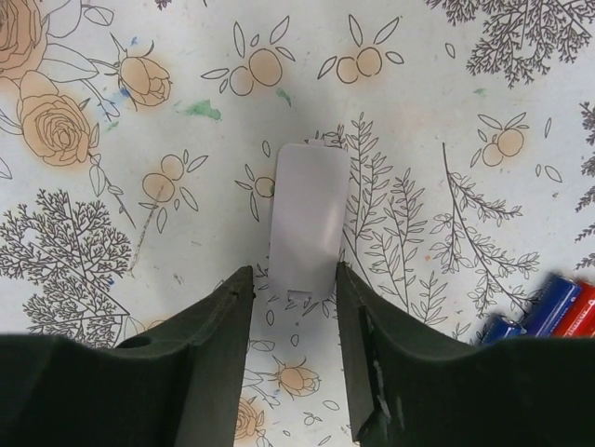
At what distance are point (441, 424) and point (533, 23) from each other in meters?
0.14

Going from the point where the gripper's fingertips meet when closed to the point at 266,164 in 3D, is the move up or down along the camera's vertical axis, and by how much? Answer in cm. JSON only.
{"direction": "up", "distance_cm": 4.3}

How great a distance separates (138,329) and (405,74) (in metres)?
0.15

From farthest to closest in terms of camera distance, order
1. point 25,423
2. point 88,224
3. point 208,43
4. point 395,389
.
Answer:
point 88,224, point 208,43, point 395,389, point 25,423

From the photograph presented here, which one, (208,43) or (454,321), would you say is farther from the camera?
(454,321)

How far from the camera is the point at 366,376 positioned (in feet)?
0.26

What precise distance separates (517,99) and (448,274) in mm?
71

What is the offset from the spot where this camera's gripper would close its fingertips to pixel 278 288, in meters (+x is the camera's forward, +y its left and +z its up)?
(0.003, 0.007, -0.006)

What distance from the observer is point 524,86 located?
130 millimetres

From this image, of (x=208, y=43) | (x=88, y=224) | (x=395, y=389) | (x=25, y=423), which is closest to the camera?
(x=25, y=423)

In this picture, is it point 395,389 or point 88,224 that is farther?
point 88,224

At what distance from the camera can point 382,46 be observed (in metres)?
0.13

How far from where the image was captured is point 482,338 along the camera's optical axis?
0.16 m

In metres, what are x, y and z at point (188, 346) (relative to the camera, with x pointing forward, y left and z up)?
(0.068, 0.021, -0.022)

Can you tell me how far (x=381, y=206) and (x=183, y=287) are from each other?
89 millimetres

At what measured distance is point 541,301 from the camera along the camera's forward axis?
5.91 inches

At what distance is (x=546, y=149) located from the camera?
13.6 cm

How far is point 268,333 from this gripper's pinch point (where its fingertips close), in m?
0.03

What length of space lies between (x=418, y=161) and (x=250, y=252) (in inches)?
2.96

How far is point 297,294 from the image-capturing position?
154 mm

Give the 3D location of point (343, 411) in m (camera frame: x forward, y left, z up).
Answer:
(0.173, -0.022, -0.087)

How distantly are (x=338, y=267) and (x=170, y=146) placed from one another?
79mm

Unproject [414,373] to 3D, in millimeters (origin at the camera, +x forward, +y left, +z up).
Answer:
(51, -16, -20)

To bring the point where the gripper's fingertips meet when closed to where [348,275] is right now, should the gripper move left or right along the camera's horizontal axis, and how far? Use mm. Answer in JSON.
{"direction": "right", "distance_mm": 19}

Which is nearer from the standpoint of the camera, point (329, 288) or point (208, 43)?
point (208, 43)

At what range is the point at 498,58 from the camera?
0.13 metres

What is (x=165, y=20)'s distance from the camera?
125mm
